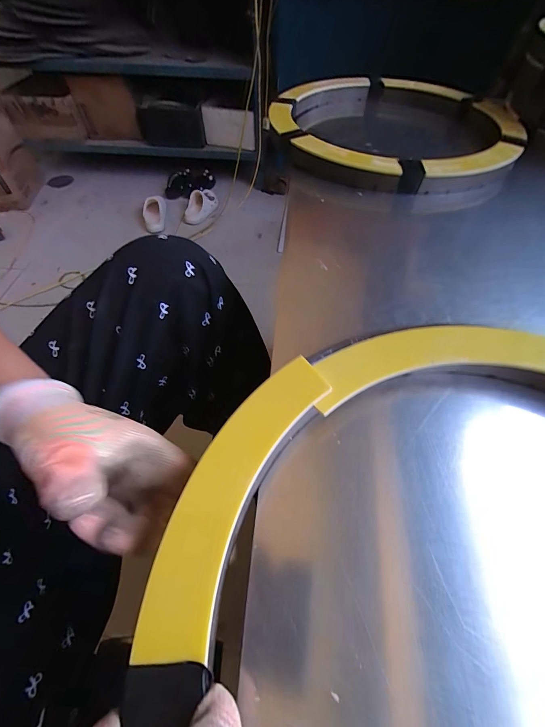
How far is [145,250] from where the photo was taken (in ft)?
1.032

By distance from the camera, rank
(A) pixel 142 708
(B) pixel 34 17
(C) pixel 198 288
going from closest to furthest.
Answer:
1. (A) pixel 142 708
2. (C) pixel 198 288
3. (B) pixel 34 17

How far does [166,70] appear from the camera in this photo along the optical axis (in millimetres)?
1377

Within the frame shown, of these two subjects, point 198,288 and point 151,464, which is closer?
point 151,464

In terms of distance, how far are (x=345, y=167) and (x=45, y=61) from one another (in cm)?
187.0

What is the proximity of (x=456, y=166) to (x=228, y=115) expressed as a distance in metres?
1.502

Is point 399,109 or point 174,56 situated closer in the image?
point 399,109

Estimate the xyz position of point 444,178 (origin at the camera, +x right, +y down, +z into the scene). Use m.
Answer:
(0.196, -0.212, 0.360)

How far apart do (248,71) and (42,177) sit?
1.171 metres

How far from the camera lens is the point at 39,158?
1600mm

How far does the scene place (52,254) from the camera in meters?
1.737

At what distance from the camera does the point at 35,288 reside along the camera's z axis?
1306 mm

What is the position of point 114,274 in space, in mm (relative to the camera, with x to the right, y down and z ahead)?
(-156, -87, 307)

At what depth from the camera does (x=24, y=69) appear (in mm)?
1436

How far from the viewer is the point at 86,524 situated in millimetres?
181

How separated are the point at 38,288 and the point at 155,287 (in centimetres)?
135.0

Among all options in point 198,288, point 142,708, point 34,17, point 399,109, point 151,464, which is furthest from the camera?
point 34,17

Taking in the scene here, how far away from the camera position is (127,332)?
1.015 ft

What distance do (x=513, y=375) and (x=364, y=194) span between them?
0.270 metres

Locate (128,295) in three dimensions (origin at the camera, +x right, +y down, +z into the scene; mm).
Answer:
(-138, -65, 299)

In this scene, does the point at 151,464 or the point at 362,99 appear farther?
the point at 362,99

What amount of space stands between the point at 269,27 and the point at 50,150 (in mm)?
1203

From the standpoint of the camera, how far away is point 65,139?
1583mm
